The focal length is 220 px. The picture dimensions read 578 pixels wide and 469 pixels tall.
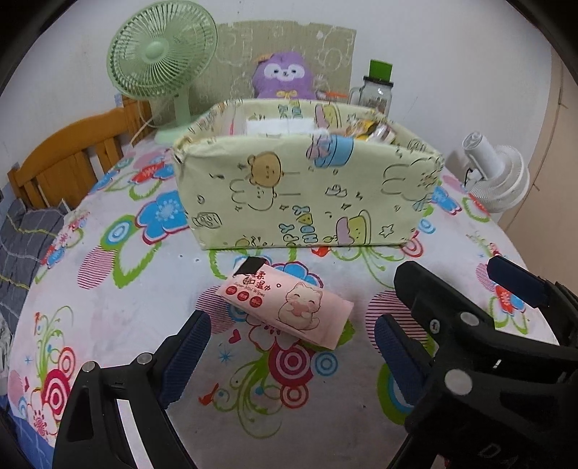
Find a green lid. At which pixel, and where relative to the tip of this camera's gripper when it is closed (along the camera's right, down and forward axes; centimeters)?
(380, 70), offset (19.9, -43.8, 20.9)

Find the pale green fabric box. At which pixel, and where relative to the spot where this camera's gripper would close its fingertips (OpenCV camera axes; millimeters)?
[306,195], offset (10, -73, 16)

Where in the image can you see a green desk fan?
[163, 54]

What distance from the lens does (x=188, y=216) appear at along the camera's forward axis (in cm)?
15.4

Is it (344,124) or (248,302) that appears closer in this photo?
(248,302)

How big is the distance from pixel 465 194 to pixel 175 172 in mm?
430

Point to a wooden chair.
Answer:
(72, 162)

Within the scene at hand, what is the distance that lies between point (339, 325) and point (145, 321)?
145 mm

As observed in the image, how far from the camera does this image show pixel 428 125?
555mm

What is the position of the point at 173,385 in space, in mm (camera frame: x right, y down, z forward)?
(-45, 51, 65)

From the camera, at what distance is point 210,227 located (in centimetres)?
16.3

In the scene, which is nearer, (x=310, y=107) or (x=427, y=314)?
(x=427, y=314)

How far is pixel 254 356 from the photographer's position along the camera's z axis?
0.431 ft

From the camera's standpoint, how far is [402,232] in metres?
0.18

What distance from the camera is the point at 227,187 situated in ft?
0.45

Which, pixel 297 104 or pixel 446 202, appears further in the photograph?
pixel 446 202

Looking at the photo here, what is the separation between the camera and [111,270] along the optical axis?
0.546ft

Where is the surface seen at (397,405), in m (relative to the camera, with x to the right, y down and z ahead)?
(0.069, 0.100, 0.108)

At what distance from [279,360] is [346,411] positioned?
5.5cm

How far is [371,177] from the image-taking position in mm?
139

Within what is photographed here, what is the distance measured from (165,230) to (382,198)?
206mm
